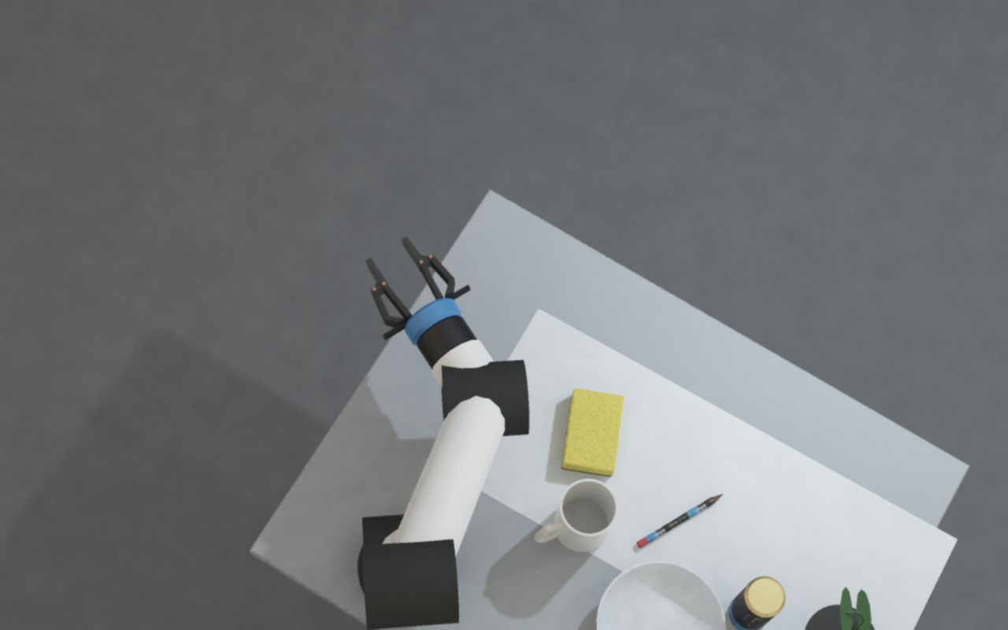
Input: Checking: how far is the sponge located at column 592, row 432 from the mug located at column 583, row 516? (in m) Leave out the unit.
Output: 0.12
Input: Quick sanity check: the can located at column 757, row 604 more than 1 meter out from the camera? Answer yes or no.
Output: yes
Input: How far into the scene is the pencil located at column 677, row 521, counting from the camera? (in m) Leave out the unit.
Output: 2.44
Input: Less than 2 meters from the camera: is that where the spot at column 935, row 388 is? Answer yes or no.
Output: no
Input: what is distance of the mug located at column 583, row 516 to the camera
(in m) Leave out the unit.
Output: 2.44
Input: Hey, which is nearer the camera, the spot at column 573, row 509 or the spot at column 371, row 224?
Output: spot at column 573, row 509
